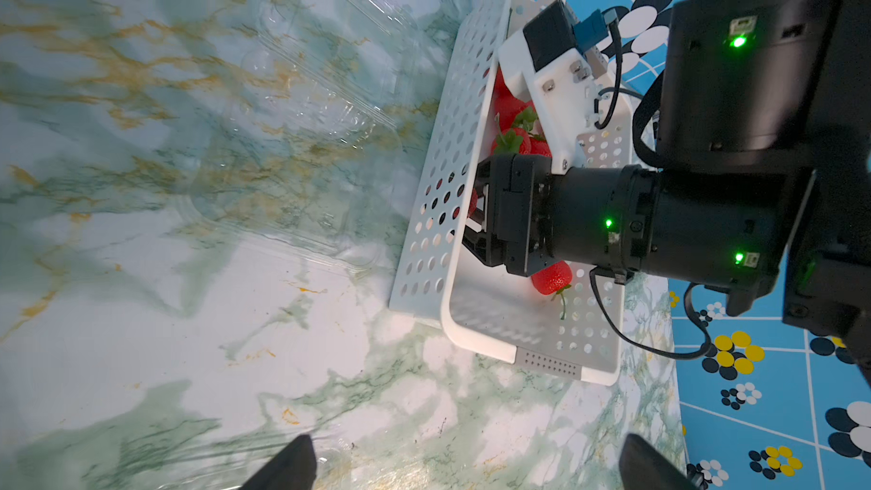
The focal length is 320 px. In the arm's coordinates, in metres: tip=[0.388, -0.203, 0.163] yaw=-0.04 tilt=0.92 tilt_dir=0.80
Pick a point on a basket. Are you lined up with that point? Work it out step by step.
Basket: at (434, 209)
Going straight down, the gripper lands at: (309, 386)
Gap right in the picture ≈ 0.061 m
Gap up in the picture ≈ 0.111 m
Picture right, in the arm's axes = (cos(yaw), sin(yaw)) = (cos(-0.04), sin(-0.04)) = (0.999, -0.040)
Picture up, in the arm's axes = (-sin(yaw), cos(yaw)) = (0.040, 0.999)
Move = gap right × picture right + gap up × picture up = 0.061 × (0.999, -0.040) + 0.111 × (0.040, 0.999) = (0.065, 0.108) m
Target = tip + move = (0.388, -0.203) + (0.065, 0.108) = (0.453, -0.095) m
Distance to move = √(0.065² + 0.108²) = 0.126 m
Lined up (within 0.02 m)? 0.126 ≥ 0.02, so no
